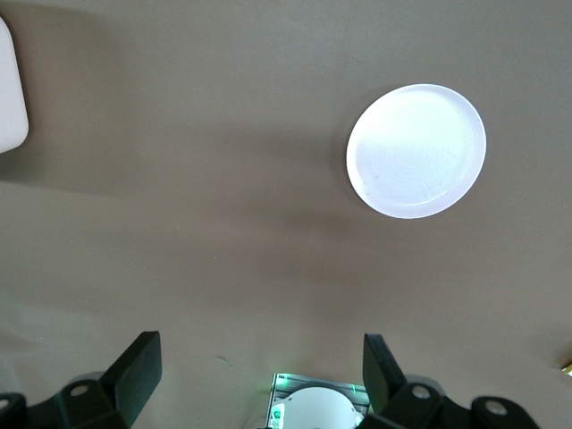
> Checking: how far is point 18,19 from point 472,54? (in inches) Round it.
24 inches
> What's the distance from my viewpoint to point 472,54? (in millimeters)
434 millimeters
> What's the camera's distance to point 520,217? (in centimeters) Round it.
51 centimeters
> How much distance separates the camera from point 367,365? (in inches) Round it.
6 inches
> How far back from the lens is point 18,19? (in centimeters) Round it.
46 centimeters
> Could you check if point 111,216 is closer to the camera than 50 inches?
yes
